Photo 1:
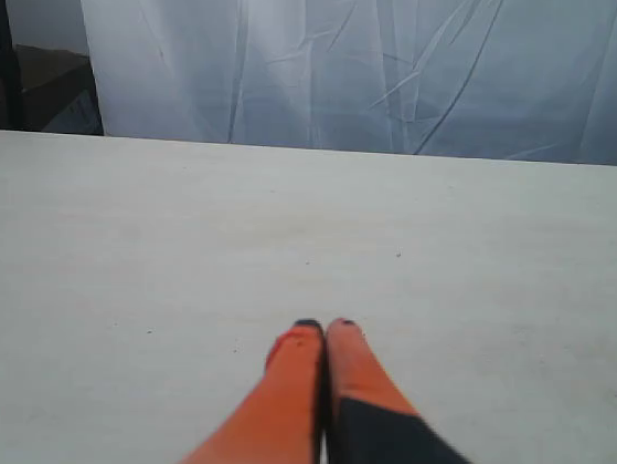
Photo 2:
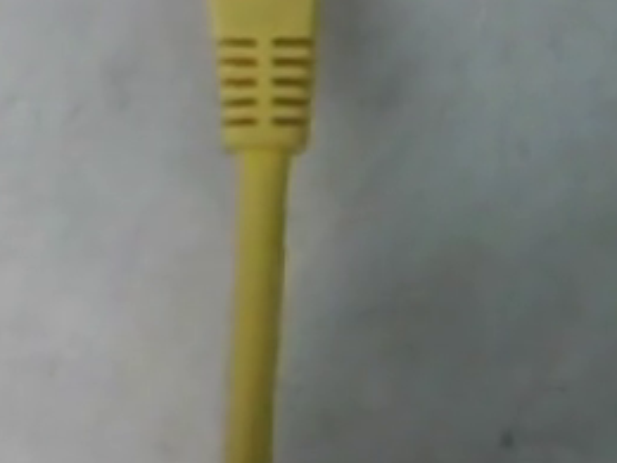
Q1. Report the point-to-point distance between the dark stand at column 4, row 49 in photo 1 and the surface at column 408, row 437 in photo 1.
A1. 85.3cm

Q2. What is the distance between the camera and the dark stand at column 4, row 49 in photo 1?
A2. 75.6cm

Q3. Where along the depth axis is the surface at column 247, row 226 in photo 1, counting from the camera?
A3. 52.7cm

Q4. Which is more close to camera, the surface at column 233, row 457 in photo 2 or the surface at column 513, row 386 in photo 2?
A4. The surface at column 233, row 457 in photo 2

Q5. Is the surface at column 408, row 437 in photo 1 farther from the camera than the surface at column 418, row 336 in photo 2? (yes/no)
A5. No

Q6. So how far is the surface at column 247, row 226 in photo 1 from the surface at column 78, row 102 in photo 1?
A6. 54.1cm

